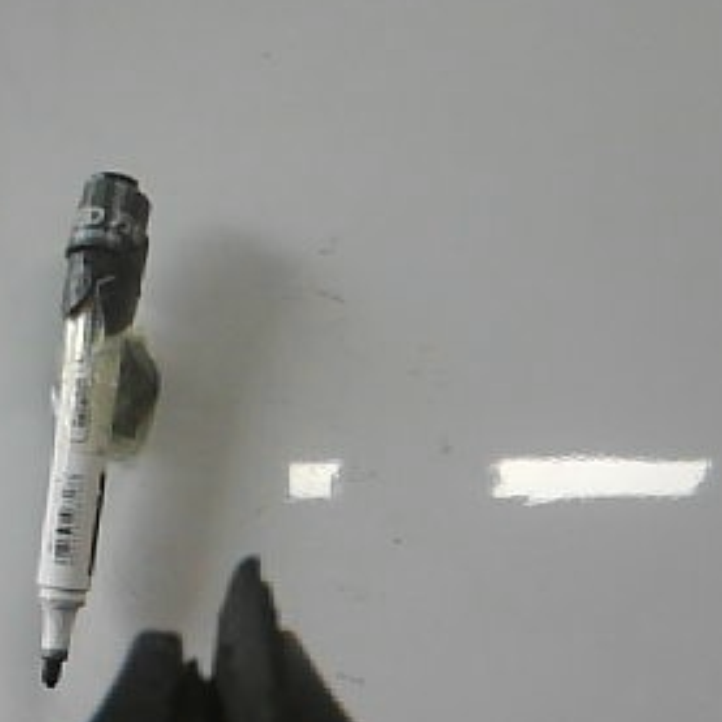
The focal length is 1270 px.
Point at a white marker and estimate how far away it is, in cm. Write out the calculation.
Location: (82, 462)
Opposite edges: (64, 659), (115, 174)
Apparent size = √((115 − 64)² + (659 − 174)²) = 488 px
Physical size ≈ 13.1 cm
Depth = focal length × physical size ÷ apparent size = 1270 × 13.1 ÷ 488 = 34.1 cm
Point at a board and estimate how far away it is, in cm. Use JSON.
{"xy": [689, 175], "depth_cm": 37.6}
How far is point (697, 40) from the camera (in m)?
0.38
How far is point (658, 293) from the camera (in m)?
0.37
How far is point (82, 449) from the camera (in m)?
0.34
